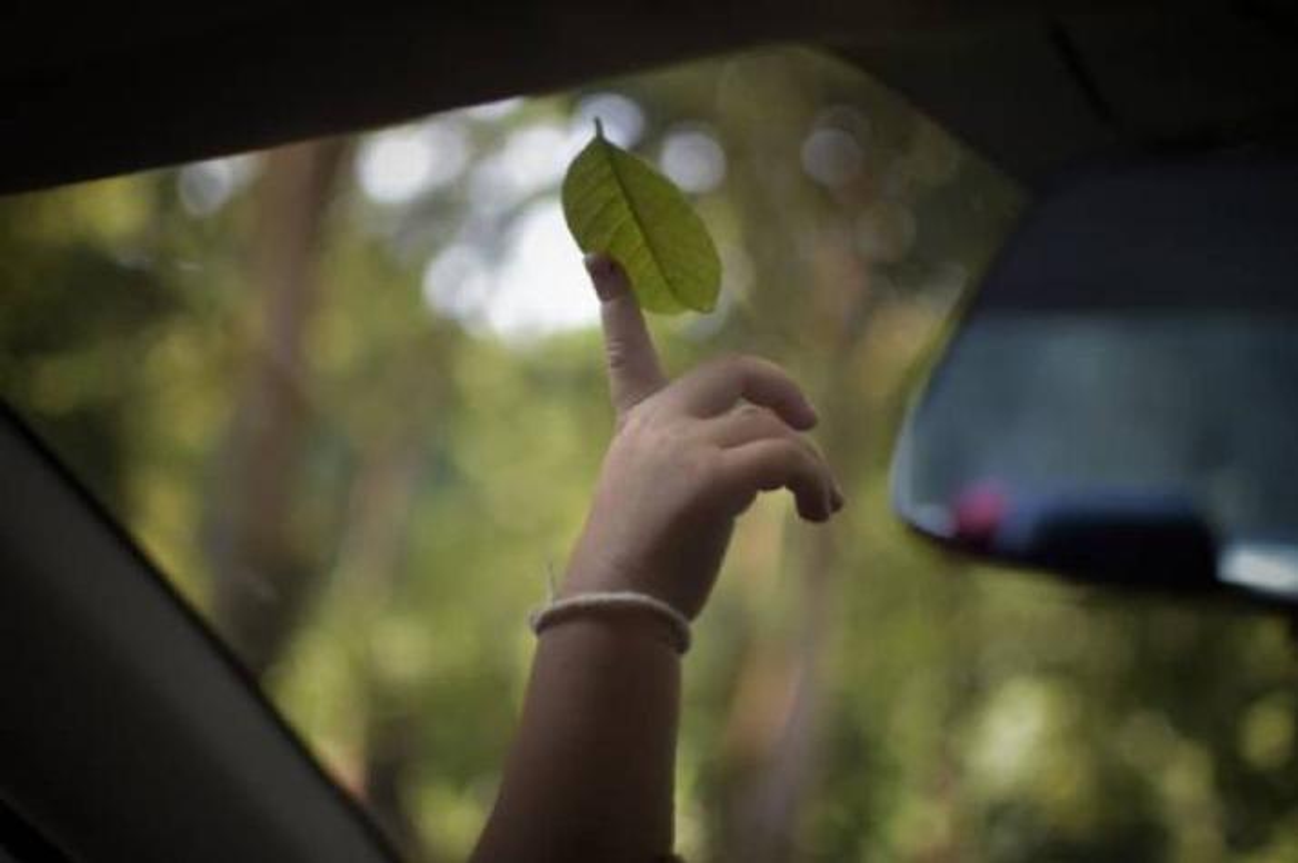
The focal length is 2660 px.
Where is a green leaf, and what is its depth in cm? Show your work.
Position in the image: (640, 228)
Edges: (579, 153), (711, 309)
Apparent size = √((711 − 579)² + (309 − 153)²) = 204 px
Real size ≈ 6.3 cm
Distance = focal length × real size ÷ apparent size = 2660 × 6.3 ÷ 204 = 82.1 cm
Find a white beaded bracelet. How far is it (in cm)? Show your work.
Position in the image: (611, 605)
Edges: (531, 613), (688, 622)
Apparent size = √((688 − 531)² + (622 − 613)²) = 157 px
Real size ≈ 4.7 cm
Distance = focal length × real size ÷ apparent size = 2660 × 4.7 ÷ 157 = 79.6 cm
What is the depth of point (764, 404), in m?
0.818
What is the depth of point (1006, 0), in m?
0.879
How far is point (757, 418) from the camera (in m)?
0.806
